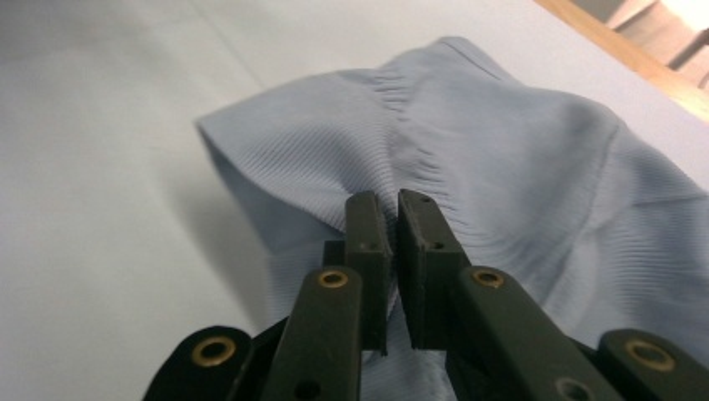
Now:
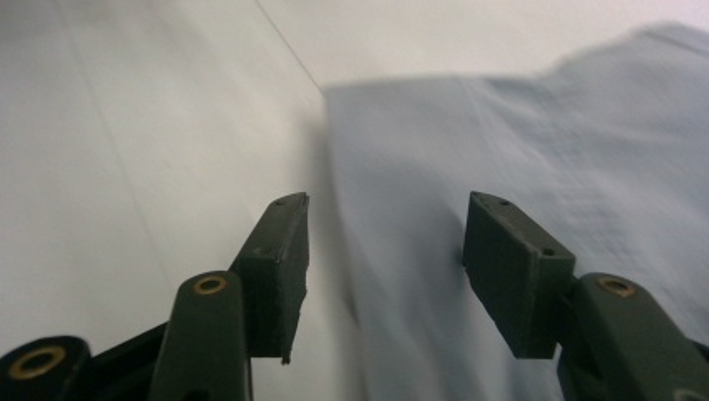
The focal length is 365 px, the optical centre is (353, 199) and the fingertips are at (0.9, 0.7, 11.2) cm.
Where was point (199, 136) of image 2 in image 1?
[178, 129]
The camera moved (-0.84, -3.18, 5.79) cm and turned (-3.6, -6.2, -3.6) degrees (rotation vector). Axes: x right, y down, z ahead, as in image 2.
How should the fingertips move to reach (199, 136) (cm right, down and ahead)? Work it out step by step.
Match in image 1: (178, 129)
Lens distortion: small
With the camera's turn undone = (178, 129) rotated by (3.6, 6.2, 3.6) degrees = (227, 99)
Parallax in y = 99 - 136 = -37 px
Pixels from centre = 99 - 199 = -100 px
Depth = (focal length × move down - pixels from centre × move ahead) / parallax = (365 × (-3.18) - (-100) × 5.79) / (-37) = (-1160.7 - (-579)) / (-37) = -581.7 / (-37) = 15.7 cm
Right of the camera = (x - centre x) × depth / focal length = (199 - 353) × 15.7 / 365 = -6.6 cm
Down from the camera = (y - centre y) × depth / focal length = (136 - 199) × 15.7 / 365 = -2.7 cm
From the fingertips = (right, down, depth) - fingertips = (-6.6, -2.7, 15.7) - (0.9, 0.7, 11.2) = (-7.5, -3.4, 4.5) cm
Between the fingers? no
